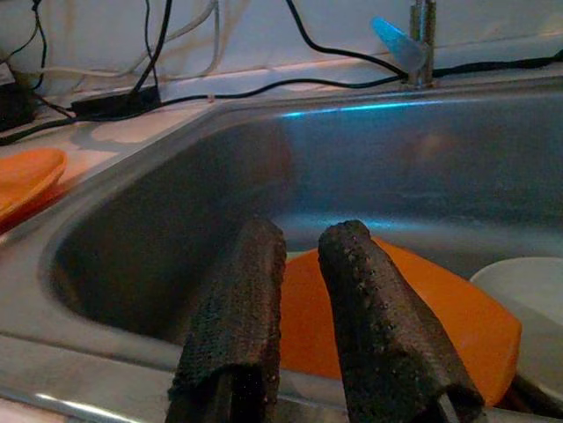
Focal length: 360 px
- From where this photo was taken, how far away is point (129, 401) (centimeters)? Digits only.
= 10.4
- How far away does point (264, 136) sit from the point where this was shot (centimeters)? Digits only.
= 43.4
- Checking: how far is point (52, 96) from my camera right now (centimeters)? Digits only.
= 64.3
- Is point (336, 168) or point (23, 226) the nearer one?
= point (23, 226)
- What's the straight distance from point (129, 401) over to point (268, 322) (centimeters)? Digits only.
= 7.0
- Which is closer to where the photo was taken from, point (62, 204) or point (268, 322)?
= point (268, 322)
